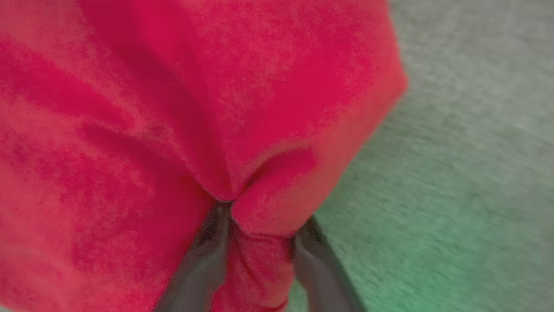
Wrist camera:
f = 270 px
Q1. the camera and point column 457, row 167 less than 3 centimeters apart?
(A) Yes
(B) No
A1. B

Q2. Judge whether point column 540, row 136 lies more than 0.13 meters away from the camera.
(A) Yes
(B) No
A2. B

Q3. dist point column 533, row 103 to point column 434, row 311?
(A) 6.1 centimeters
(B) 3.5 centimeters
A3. A

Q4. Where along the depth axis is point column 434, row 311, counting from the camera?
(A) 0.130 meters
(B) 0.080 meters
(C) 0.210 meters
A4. B

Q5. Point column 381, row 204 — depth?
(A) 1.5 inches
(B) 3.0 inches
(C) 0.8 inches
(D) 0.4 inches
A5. B

